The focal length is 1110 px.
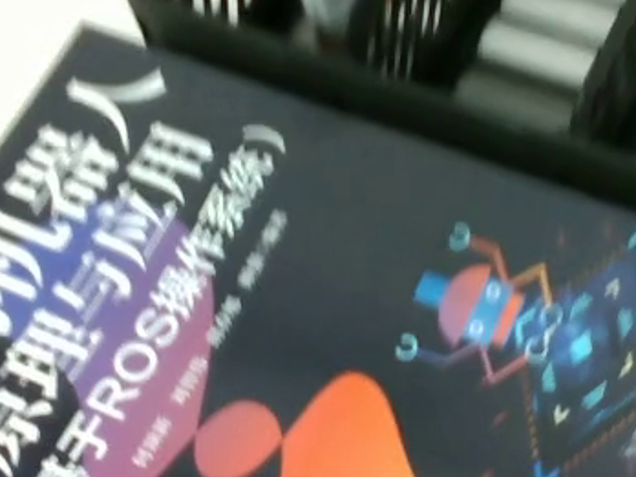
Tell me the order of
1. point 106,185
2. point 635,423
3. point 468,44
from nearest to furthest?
point 635,423, point 106,185, point 468,44

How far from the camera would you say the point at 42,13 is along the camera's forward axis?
51.9 centimetres

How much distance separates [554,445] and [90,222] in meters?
0.16

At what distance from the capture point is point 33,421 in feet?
1.06

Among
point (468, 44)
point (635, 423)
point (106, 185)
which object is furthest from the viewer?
point (468, 44)

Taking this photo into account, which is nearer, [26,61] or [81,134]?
[81,134]

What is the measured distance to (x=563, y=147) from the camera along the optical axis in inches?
13.50

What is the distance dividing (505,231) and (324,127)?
69 millimetres

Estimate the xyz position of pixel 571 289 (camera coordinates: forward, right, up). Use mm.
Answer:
(317, 73, -15)

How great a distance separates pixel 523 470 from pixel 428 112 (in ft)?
0.41

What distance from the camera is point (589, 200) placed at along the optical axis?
33.1 cm

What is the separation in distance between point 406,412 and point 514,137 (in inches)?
3.87

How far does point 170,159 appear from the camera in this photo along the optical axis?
360 mm

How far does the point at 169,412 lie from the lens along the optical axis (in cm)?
31.8

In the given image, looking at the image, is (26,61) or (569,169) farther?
(26,61)

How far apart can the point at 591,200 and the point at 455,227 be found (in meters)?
0.04

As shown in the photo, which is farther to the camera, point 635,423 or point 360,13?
point 360,13

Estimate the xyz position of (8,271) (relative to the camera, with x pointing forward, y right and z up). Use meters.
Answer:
(0.350, -0.096, -0.010)

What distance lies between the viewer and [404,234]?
13.17 inches

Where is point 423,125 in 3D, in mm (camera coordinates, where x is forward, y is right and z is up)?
(365, 35, 37)

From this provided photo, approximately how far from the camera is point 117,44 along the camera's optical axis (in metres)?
0.38

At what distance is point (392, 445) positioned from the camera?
0.995ft

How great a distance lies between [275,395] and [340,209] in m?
0.06
